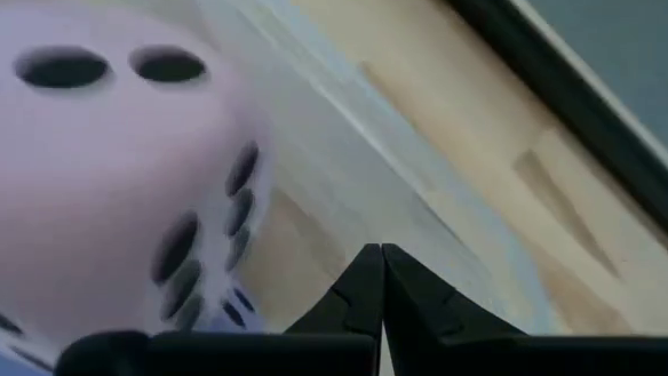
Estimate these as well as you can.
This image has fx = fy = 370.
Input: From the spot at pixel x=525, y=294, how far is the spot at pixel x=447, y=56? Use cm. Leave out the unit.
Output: 16.6
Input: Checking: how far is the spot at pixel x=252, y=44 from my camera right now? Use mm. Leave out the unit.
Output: 241
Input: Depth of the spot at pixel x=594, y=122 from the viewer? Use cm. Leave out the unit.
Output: 23.7
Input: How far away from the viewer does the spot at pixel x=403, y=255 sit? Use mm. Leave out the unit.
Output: 95
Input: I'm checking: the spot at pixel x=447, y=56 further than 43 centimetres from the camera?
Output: No
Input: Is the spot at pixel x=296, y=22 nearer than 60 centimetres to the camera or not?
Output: Yes
